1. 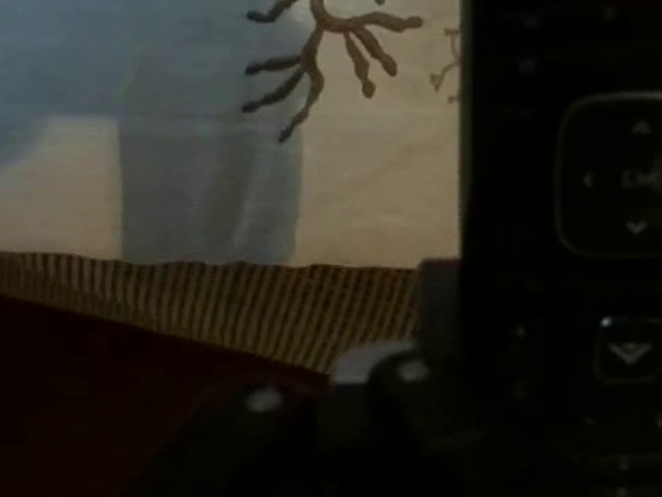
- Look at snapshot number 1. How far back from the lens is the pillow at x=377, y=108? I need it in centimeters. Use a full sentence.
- The pillow at x=377, y=108 lies at roughly 32.3 cm from the camera.
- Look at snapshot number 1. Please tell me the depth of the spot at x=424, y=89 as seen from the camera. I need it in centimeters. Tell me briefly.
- The spot at x=424, y=89 sits 32.2 cm from the camera.
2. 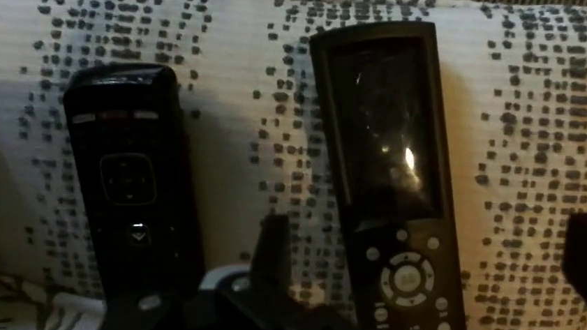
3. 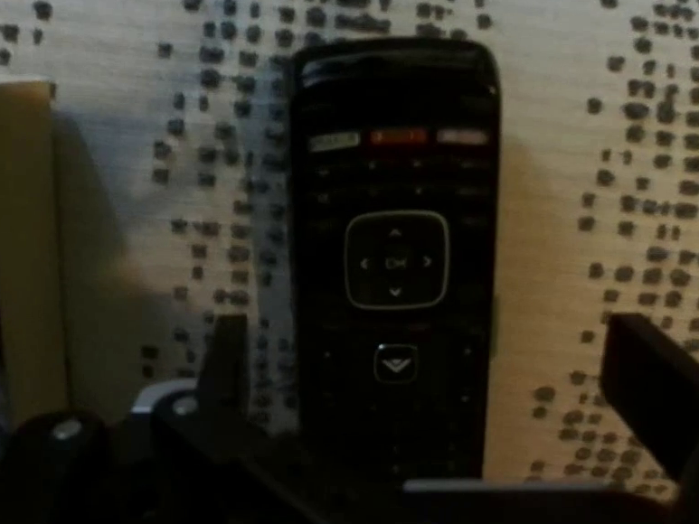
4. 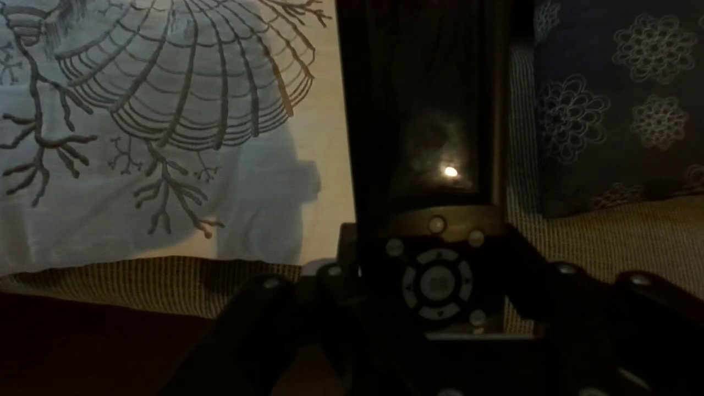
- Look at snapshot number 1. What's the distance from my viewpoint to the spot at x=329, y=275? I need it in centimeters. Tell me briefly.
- The spot at x=329, y=275 is at a depth of 41.6 cm.
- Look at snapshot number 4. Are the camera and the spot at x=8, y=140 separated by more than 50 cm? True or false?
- false
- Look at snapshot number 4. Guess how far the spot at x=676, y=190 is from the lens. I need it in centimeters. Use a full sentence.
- Looking through the camera, the spot at x=676, y=190 is about 42.7 cm away.
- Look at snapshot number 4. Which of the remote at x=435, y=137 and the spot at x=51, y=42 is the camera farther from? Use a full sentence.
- From the camera's viewpoint, the farther of the remote at x=435, y=137 and the spot at x=51, y=42 is the spot at x=51, y=42.
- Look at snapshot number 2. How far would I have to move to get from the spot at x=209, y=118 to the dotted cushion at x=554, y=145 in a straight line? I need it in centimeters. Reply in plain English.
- Straight-line distance, the spot at x=209, y=118 to the dotted cushion at x=554, y=145: 18.1 cm.
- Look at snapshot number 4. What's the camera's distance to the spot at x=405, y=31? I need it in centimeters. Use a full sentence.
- In camera coordinates, the spot at x=405, y=31 has a depth of 12.1 cm.
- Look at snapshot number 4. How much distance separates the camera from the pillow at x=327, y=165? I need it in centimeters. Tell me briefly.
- The depth of the pillow at x=327, y=165 is 31.1 cm.
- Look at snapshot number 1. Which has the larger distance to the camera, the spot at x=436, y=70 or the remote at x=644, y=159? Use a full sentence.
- Of the spot at x=436, y=70 and the remote at x=644, y=159, the one sitting further away is the spot at x=436, y=70.
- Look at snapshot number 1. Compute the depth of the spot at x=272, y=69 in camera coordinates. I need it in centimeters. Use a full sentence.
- The spot at x=272, y=69 lies at roughly 31.8 cm from the camera.
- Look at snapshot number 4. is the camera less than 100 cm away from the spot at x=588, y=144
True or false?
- true
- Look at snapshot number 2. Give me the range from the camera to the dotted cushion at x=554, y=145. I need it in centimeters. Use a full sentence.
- The z-distance from the camera to the dotted cushion at x=554, y=145 is 25.9 cm.
